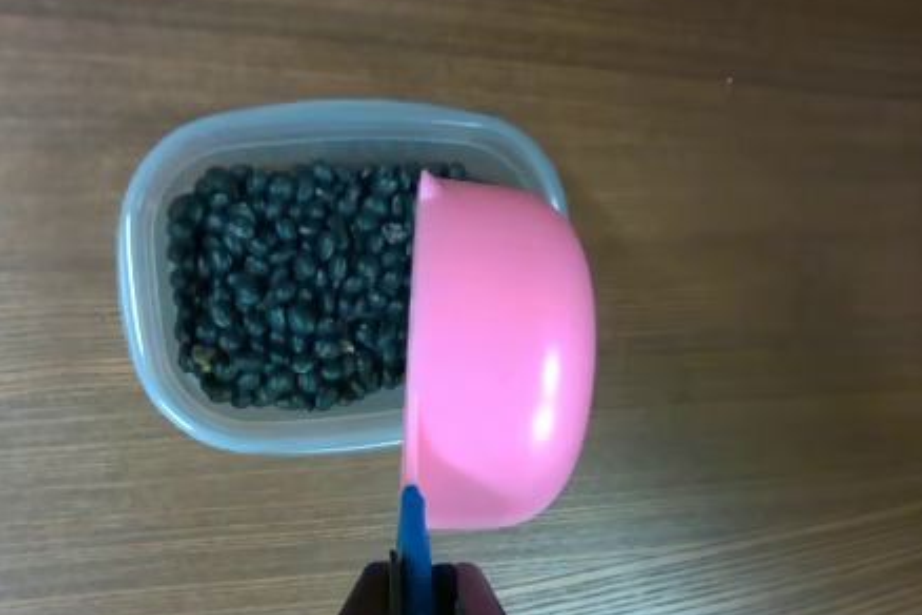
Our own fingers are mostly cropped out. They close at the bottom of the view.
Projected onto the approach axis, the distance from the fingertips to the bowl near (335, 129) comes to 18 centimetres.
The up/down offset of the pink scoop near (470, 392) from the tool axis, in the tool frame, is 2 centimetres up.
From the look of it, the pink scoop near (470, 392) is 11 centimetres from the camera.
